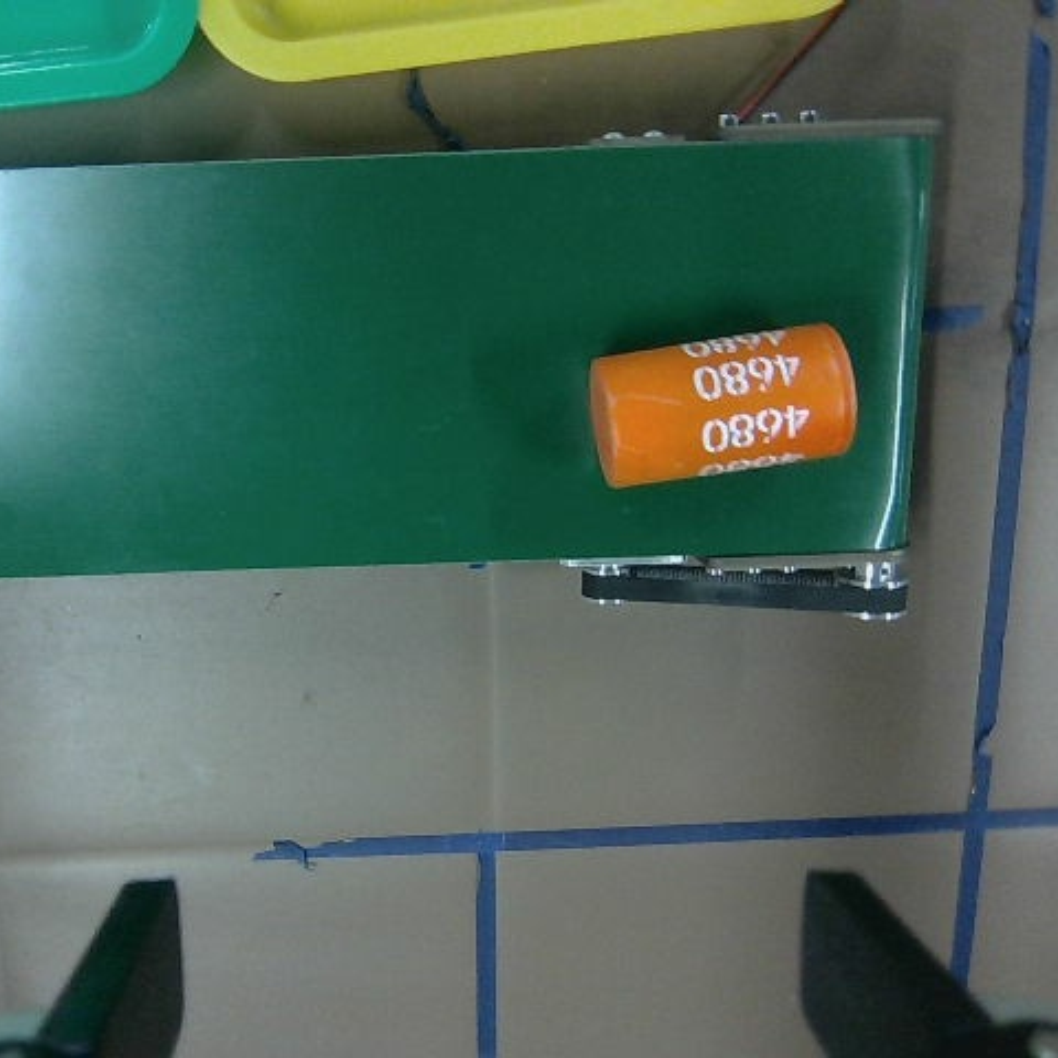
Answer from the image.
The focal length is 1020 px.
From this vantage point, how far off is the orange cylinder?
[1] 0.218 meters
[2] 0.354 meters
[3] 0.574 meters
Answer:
[2]
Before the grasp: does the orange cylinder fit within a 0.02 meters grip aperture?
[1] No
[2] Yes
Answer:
[1]
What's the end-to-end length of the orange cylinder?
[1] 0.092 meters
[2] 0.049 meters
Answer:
[1]
